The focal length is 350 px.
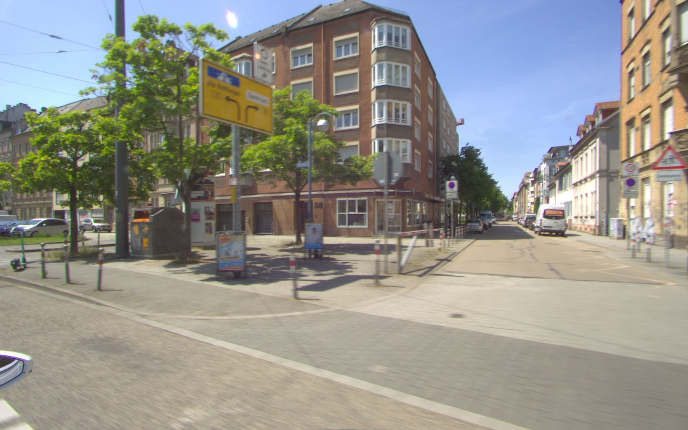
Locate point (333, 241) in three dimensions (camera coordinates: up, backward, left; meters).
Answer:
(-1.19, -21.60, 0.65)

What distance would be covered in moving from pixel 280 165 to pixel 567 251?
1333 cm

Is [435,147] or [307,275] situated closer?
[307,275]

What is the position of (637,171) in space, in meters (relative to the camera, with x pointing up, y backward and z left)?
(2.20, -16.16, -13.46)

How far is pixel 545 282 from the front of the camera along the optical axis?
837 cm

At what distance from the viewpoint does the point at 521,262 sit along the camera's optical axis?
38.6 feet

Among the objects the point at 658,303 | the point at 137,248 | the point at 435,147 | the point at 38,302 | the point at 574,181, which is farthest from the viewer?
the point at 435,147

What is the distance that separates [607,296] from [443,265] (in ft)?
16.1

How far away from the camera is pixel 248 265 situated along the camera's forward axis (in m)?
10.9

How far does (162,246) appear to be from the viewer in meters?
12.4

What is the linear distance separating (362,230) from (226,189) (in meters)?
14.8

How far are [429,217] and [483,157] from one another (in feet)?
41.3

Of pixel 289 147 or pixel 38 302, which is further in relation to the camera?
pixel 289 147

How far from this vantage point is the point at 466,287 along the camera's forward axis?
7.82 metres

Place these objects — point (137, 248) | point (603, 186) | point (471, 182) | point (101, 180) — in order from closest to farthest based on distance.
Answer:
1. point (137, 248)
2. point (101, 180)
3. point (603, 186)
4. point (471, 182)

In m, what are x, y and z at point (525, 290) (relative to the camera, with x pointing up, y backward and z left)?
(-1.41, -7.47, -3.85)

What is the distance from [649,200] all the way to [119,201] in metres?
26.1

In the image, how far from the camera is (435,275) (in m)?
9.29

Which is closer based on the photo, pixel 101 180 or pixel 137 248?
pixel 137 248

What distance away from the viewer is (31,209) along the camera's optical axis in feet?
186

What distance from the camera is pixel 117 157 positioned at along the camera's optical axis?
15.6 metres

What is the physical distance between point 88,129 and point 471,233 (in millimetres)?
27168

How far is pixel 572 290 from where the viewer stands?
293 inches
